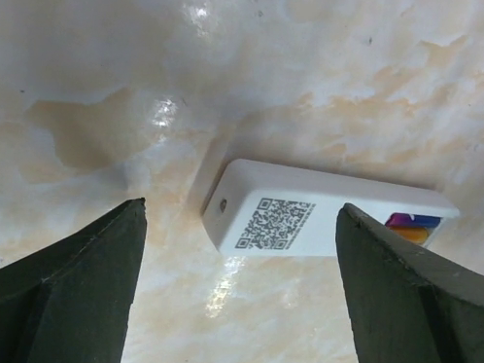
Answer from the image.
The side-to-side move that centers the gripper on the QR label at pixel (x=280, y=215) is 1.7 cm right.
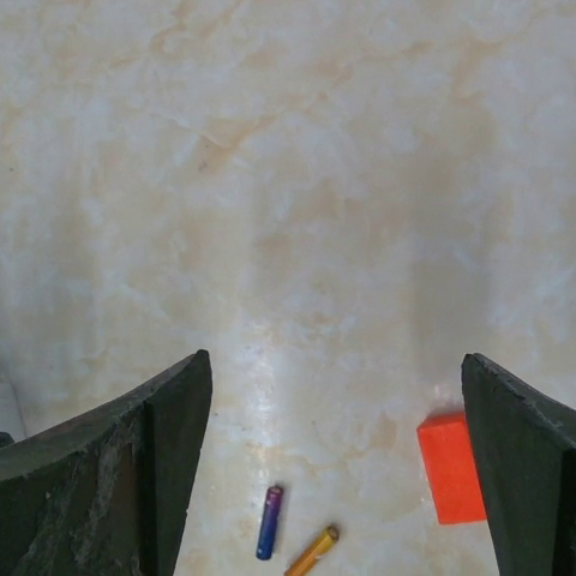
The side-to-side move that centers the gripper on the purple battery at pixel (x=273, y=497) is 4.2 cm left.
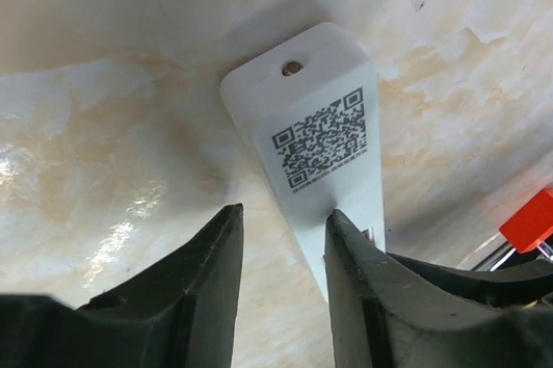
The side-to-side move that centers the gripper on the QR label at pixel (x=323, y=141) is 1.1 cm right.
